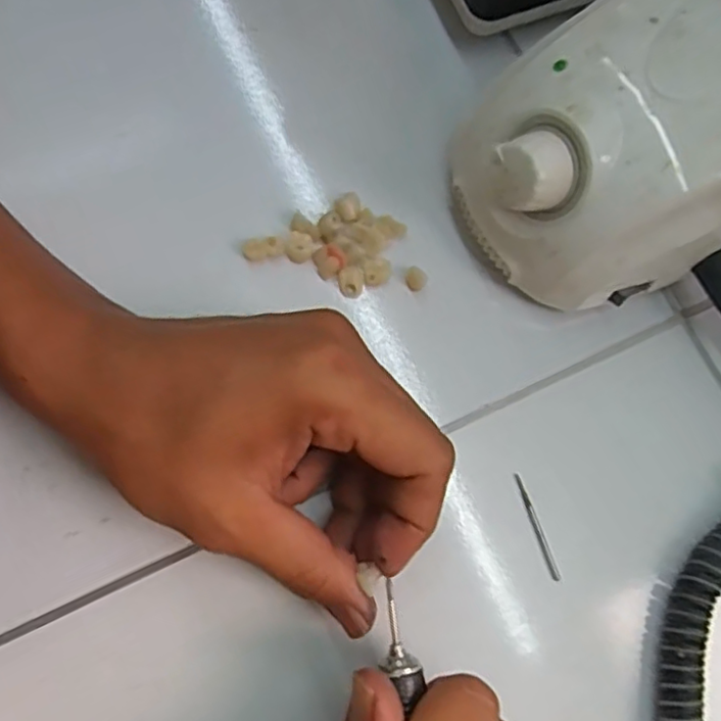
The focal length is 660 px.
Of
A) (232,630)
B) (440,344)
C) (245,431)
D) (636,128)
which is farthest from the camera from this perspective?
(440,344)

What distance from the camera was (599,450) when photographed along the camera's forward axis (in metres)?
0.277

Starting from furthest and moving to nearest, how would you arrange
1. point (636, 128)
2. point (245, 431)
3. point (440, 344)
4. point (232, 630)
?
point (440, 344)
point (232, 630)
point (636, 128)
point (245, 431)

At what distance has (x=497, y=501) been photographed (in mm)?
271

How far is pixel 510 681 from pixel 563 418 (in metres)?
0.107

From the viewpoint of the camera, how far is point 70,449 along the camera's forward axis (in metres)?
0.268

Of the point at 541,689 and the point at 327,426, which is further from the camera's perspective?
the point at 541,689

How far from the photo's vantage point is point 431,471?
0.214m

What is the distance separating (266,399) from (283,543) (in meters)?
0.053

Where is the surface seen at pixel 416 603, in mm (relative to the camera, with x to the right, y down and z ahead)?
(22, 95, 259)

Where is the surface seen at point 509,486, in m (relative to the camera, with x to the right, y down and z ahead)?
(0.061, 0.052, 0.272)

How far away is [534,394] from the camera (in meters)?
0.283

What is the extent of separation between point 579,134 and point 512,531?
15.5 cm

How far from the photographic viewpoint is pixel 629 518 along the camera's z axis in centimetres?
27.0

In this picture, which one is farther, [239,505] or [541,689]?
[541,689]

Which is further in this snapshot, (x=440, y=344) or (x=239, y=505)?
(x=440, y=344)

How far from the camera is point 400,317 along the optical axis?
0.953 feet

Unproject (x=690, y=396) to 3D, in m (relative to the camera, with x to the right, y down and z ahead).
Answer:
(0.144, 0.016, 0.287)

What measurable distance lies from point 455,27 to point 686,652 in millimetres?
289

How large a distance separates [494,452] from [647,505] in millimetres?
66

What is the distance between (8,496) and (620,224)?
260 millimetres

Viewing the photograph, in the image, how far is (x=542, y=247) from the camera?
0.849 feet

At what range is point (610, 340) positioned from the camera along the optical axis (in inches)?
11.38
